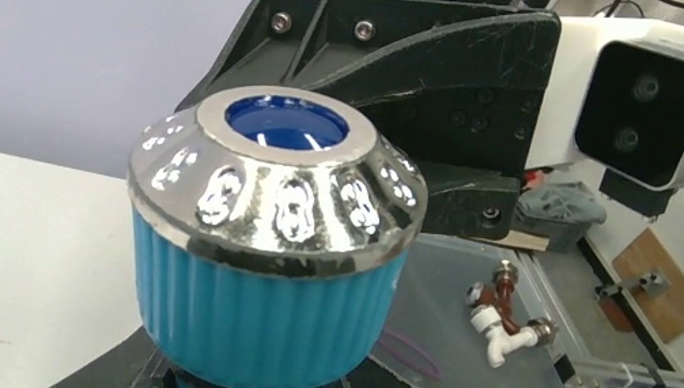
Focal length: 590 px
Checking: how far is point (x=170, y=199) from my camera right now in millimetres? Digits only.
Answer: 75
Distance from camera to point (x=649, y=128): does it exceed 500 mm? Return a boolean.
Answer: false
Depth of point (x=633, y=128) from the viewer in millimetres? Digits only.
Answer: 213
Depth to point (x=208, y=282), please. Measure in millimetres. Digits only.
Answer: 74
